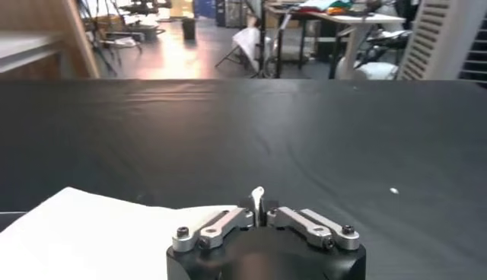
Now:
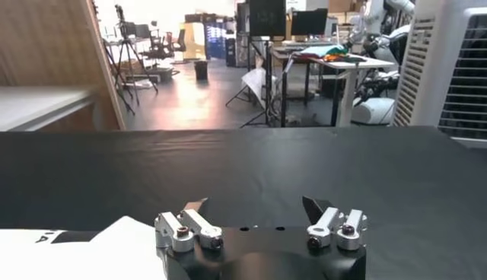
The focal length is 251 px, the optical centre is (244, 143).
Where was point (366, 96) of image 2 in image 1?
[367, 58]
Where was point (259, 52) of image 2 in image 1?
[252, 9]
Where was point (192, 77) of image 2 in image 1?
[179, 36]
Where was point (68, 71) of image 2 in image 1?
[27, 14]
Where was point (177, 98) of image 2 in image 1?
[163, 58]
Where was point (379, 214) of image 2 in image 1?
[432, 186]
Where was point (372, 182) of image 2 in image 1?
[412, 144]
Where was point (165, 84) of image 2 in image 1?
[149, 43]
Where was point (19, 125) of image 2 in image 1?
out of view
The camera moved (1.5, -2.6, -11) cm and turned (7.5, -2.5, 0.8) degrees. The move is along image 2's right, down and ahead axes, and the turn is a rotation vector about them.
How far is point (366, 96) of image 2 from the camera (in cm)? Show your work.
Match in image 1: (367, 58)
Lens distortion: small
Corrected for the turn = (367, 58) rotated by (-7.5, 2.5, -0.8) degrees = (375, 90)
Parallax in x = 375 - 366 = 9 px, too small to triangulate
Depth by eye ~ 187.9 cm
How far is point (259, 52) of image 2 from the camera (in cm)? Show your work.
Match in image 1: (252, 9)
Lens distortion: small
Corrected for the turn = (252, 9) rotated by (-7.5, 2.5, -0.8) degrees = (261, 48)
Parallax in y = 48 - 52 = -4 px, too small to triangulate
Depth by eye ~ 375.6 cm
